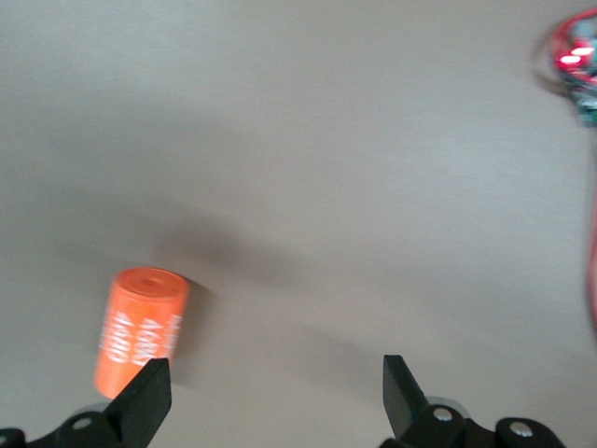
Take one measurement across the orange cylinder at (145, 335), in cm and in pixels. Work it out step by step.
True size ~ 4.7 cm
Endpoints: (104, 325), (174, 343)
Apparent size = sqrt((174 - 104)**2 + (343 - 325)**2) = 72 px
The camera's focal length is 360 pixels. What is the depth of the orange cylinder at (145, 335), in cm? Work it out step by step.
Depth = focal length * true size / apparent size = 360 * 4.7 / 72 = 23.5 cm
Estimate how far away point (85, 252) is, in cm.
26.4
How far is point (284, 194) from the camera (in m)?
0.25
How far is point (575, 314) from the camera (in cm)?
27.0
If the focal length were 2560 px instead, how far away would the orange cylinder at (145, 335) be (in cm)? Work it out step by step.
Depth = focal length * true size / apparent size = 2560 * 4.7 / 72 = 167.1 cm
